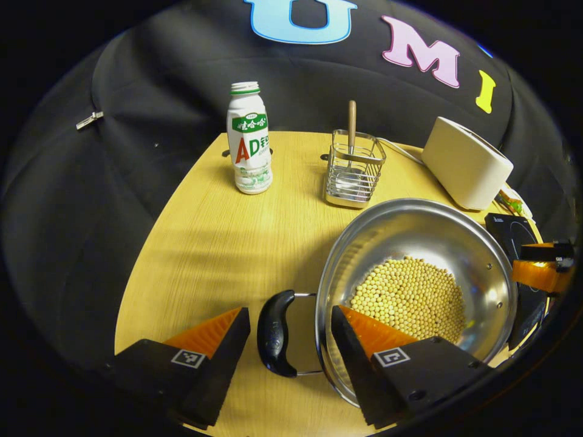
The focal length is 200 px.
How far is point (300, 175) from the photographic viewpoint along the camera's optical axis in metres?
0.360

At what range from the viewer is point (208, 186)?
32.5cm

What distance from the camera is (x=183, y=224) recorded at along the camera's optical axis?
0.845 ft

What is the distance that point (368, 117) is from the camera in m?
0.538

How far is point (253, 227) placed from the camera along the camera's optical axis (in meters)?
0.266

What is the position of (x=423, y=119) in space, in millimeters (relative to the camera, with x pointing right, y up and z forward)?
(479, 410, 493)

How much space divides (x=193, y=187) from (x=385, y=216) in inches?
12.38

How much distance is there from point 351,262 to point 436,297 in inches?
5.85

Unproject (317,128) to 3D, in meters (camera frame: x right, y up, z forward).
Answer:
(0.089, 0.341, 0.580)

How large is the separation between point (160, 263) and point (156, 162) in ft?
1.713

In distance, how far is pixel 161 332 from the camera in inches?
5.70

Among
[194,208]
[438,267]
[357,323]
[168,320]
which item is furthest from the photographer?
[194,208]

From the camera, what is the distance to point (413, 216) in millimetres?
208

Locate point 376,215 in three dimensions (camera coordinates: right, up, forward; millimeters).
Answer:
(91, 4, 193)

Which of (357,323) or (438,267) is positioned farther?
(438,267)

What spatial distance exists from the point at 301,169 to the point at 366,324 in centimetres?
33.0

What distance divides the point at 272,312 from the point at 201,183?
29.9cm

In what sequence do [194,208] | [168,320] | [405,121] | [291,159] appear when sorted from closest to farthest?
1. [168,320]
2. [194,208]
3. [291,159]
4. [405,121]

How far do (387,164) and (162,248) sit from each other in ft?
1.641

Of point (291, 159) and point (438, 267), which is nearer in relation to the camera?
point (438, 267)

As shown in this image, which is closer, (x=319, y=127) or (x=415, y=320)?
(x=415, y=320)

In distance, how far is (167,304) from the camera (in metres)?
0.172

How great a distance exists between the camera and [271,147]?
44.4cm
